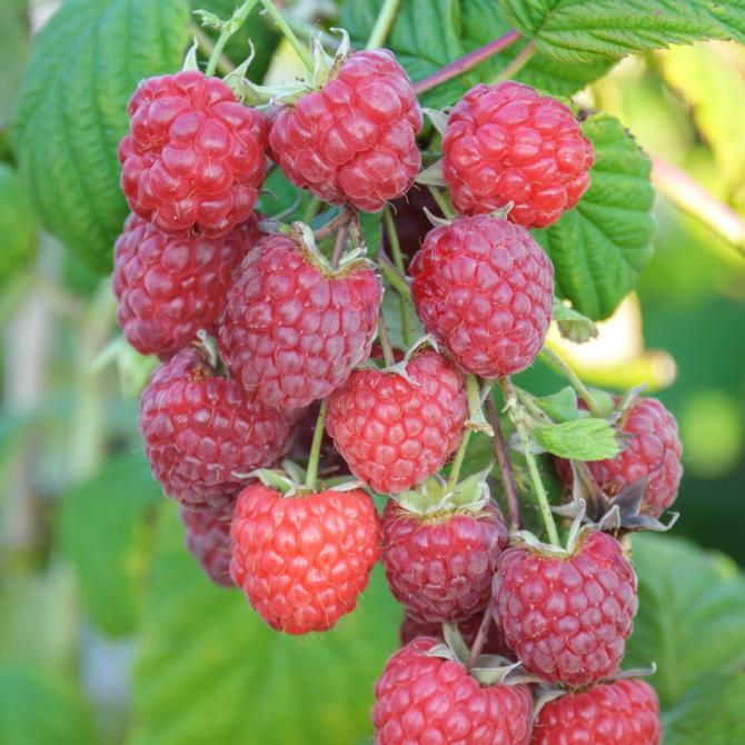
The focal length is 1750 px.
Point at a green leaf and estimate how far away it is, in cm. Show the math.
Position in the image: (605, 225)
Opposite edges: (587, 314), (623, 127)
Size in pixels = √((623 − 587)² + (314 − 127)²) = 190 px
True size ≈ 3.0 cm
Depth = focal length × true size / size in pixels = 1750 × 3.0 / 190 = 27.6 cm
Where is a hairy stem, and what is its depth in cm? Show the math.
Position in the image: (530, 459)
Opposite edges: (506, 377), (555, 544)
Size in pixels = √((555 − 506)² + (544 − 377)²) = 174 px
True size ≈ 2.4 cm
Depth = focal length × true size / size in pixels = 1750 × 2.4 / 174 = 24.1 cm
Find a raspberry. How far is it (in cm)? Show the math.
Position in the image: (297, 323)
Opposite edges: (259, 398), (324, 267)
Size in pixels = √((324 − 259)² + (398 − 267)²) = 146 px
True size ≈ 1.9 cm
Depth = focal length × true size / size in pixels = 1750 × 1.9 / 146 = 22.8 cm
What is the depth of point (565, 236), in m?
0.275
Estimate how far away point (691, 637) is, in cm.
34.5
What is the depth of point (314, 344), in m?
0.231
